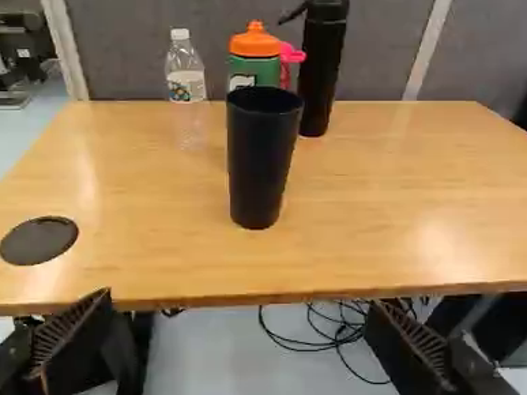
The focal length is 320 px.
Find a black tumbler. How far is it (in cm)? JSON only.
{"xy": [248, 139], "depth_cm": 36.3}
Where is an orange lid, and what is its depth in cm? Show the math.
Location: (251, 44)
Endpoints: (230, 38), (277, 38)
Span in pixels = 277 - 230 = 47 px
Physical span ~ 6.2 cm
Depth = focal length * physical span / span in pixels = 320 * 6.2 / 47 = 42.2 cm
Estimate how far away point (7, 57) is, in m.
2.38
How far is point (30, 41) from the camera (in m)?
2.33
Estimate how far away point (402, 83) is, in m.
0.86
